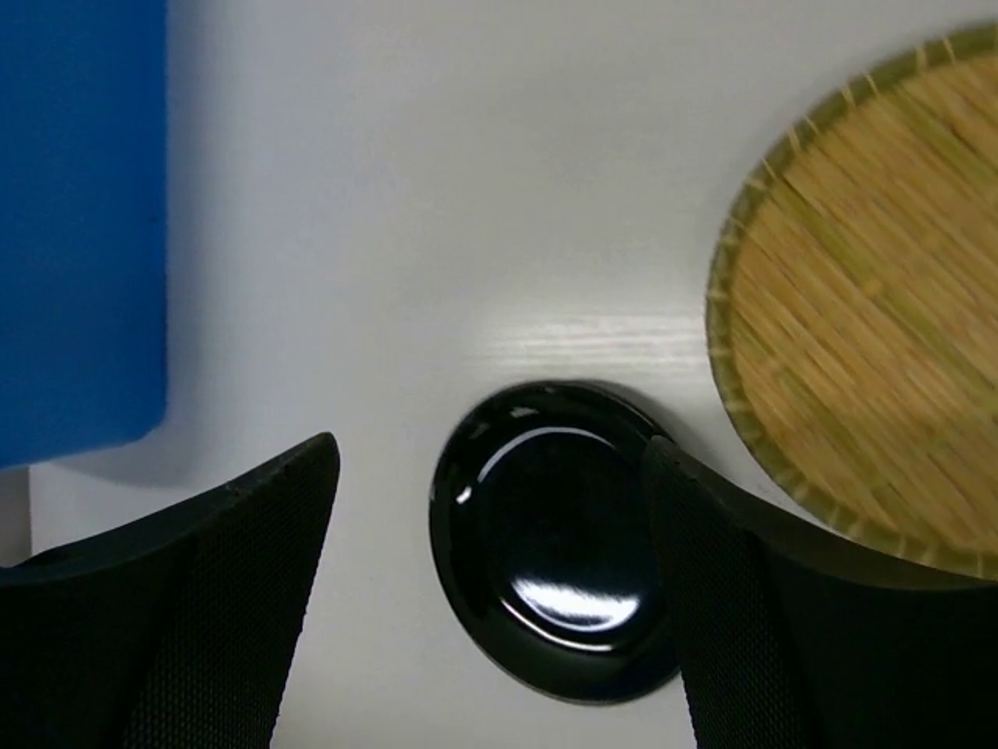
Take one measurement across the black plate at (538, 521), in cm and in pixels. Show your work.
Real span ≈ 14.8 cm
Opposite edges: (541, 382), (560, 699)
Span in the image = √((560 − 541)² + (699 − 382)²) = 318 px
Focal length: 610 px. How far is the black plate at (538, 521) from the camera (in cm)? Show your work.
Distance from the camera = focal length × real span ÷ span in the image = 610 × 14.8 ÷ 318 = 28.4 cm
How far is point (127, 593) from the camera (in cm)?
6.9
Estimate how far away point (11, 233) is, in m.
0.375
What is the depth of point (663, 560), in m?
0.129
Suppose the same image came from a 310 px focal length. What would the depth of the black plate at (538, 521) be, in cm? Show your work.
Distance from the camera = focal length × real span ÷ span in the image = 310 × 14.8 ÷ 318 = 14.4 cm
